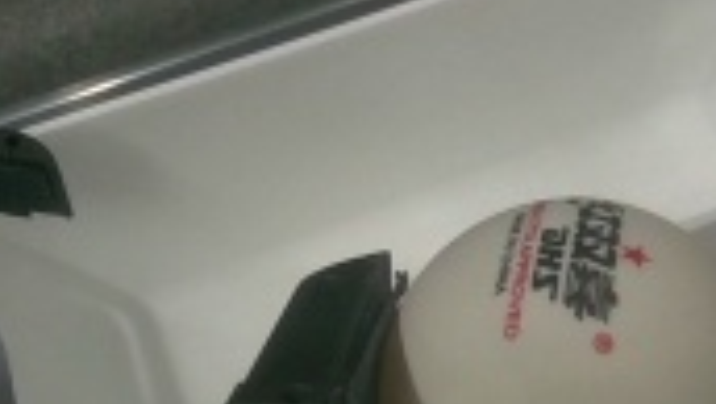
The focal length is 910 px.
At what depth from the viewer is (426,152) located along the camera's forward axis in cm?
30.6

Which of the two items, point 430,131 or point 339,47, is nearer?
point 339,47

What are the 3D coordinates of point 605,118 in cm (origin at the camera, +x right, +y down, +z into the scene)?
(9.1, -3.0, 32.4)

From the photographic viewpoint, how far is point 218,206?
0.29m

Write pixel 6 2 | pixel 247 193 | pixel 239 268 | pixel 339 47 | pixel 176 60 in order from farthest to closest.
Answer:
pixel 6 2 → pixel 176 60 → pixel 239 268 → pixel 247 193 → pixel 339 47

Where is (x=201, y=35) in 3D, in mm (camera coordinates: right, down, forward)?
(-213, -232, 1343)

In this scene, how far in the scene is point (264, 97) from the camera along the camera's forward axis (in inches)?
10.33

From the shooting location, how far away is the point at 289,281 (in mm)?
324

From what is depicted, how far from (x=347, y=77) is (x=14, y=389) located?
12.5 cm

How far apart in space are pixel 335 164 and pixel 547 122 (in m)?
0.08

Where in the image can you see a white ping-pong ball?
[576,393]

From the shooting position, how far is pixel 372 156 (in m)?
0.30

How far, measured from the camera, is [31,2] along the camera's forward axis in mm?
1433

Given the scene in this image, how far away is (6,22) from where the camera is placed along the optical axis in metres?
1.42

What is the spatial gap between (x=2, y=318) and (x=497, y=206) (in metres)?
0.16

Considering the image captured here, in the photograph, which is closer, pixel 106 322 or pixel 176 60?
pixel 106 322

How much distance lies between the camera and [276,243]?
31.8cm

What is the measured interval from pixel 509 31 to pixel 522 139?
55 millimetres
